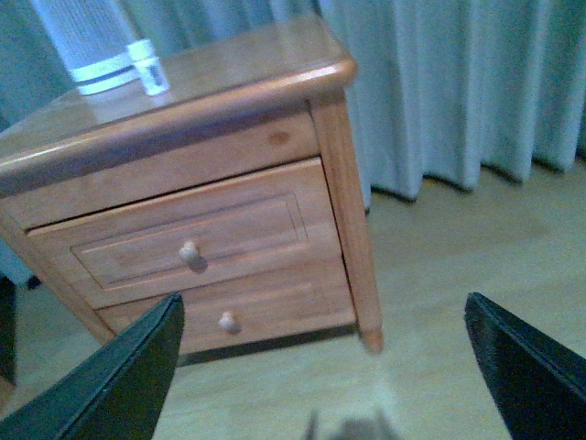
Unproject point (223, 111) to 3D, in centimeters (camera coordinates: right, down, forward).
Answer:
(-6.9, -11.2, 36.2)

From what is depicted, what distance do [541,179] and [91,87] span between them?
97.9 centimetres

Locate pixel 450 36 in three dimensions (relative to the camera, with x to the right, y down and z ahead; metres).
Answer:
(0.324, -0.386, 0.742)

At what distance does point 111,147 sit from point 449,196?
0.79 metres

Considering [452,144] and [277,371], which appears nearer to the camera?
[277,371]

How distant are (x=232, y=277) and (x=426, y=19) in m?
0.64

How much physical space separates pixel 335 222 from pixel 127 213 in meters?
0.26

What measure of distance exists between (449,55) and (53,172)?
2.492ft

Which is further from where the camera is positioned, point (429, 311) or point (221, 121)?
point (429, 311)

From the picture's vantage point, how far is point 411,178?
0.90m

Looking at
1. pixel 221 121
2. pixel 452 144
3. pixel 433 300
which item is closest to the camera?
pixel 221 121

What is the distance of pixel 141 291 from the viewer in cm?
51.6

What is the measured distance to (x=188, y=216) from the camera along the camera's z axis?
444mm

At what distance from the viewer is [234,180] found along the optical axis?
42.0 centimetres

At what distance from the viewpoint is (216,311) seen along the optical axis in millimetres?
551

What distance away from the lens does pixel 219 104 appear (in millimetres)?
359

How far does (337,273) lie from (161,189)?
25.9cm

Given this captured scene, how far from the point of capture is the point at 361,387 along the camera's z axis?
607 millimetres

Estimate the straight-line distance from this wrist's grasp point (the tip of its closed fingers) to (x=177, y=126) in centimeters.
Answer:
32.0

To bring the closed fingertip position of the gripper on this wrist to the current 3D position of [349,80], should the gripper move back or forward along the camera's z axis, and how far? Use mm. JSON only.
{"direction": "forward", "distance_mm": 253}

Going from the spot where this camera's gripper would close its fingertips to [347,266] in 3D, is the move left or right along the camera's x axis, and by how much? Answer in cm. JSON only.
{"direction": "right", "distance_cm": 6.6}

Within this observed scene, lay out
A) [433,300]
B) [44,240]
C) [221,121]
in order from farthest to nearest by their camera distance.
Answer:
[433,300], [44,240], [221,121]

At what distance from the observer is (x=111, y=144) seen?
379mm

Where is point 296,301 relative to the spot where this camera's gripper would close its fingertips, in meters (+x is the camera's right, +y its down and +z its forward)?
(-0.004, 0.092, 0.447)

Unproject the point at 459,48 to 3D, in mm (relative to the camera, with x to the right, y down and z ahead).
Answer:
(340, -362, 742)

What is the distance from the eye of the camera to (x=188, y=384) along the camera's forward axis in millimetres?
686

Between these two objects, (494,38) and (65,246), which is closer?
(65,246)
